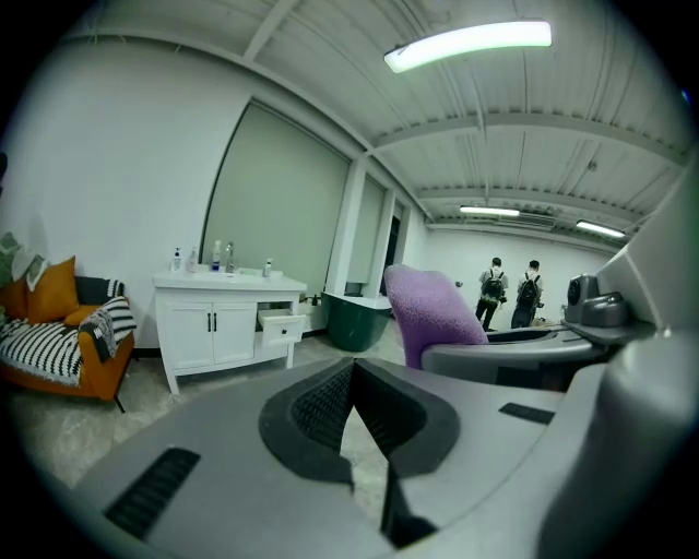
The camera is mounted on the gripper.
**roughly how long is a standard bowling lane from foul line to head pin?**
about 60 feet (18 m)

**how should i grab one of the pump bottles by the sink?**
grip it gently around the body and keep it upright so you don't press the pump.

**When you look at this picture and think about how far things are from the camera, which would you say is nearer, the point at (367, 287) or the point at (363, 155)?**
point at (363, 155)

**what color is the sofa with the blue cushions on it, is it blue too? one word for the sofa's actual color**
orange

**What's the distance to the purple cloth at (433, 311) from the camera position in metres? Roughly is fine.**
0.10

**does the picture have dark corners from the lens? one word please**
yes

